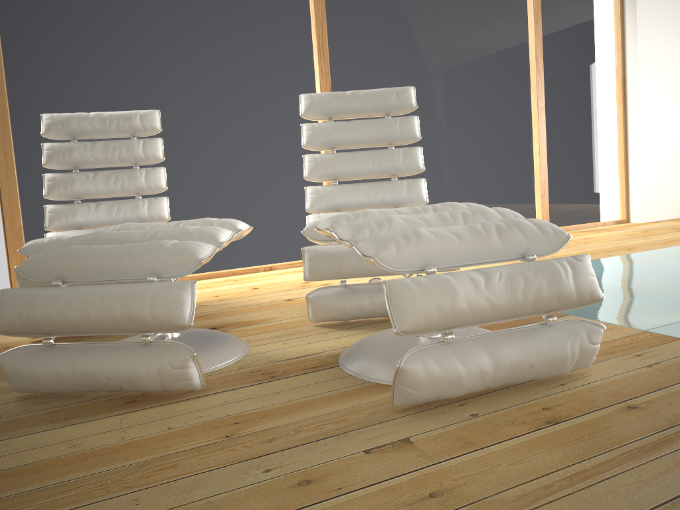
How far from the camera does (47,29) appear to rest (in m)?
3.16

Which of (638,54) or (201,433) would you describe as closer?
(201,433)

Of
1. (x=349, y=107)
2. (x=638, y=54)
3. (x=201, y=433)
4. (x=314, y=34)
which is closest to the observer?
(x=201, y=433)

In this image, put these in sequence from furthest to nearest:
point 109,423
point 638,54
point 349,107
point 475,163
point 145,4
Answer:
point 638,54, point 475,163, point 145,4, point 349,107, point 109,423

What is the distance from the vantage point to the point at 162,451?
1206 mm

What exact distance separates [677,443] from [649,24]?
193 inches

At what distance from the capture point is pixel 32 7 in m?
3.13

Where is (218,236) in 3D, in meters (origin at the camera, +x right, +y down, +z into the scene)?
(-0.36, 0.00, 1.73)

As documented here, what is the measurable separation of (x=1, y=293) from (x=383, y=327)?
1.19 meters

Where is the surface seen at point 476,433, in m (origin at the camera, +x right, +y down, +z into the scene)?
(0.27, 0.39, 1.18)

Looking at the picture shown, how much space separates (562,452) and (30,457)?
106 centimetres

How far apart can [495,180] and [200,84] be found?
7.61 ft

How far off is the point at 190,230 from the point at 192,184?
1860 millimetres

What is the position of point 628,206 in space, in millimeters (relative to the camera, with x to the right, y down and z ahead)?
(2538, -274, 5178)

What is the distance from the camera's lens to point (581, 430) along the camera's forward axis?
3.81ft

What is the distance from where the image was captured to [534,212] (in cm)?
473

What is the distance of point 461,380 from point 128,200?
2.08m

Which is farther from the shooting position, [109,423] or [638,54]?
[638,54]

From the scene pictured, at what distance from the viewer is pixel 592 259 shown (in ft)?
10.8

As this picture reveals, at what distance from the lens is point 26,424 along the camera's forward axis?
4.63ft

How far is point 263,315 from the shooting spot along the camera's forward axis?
96.3 inches

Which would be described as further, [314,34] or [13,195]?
[314,34]

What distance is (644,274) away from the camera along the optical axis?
2.73 metres
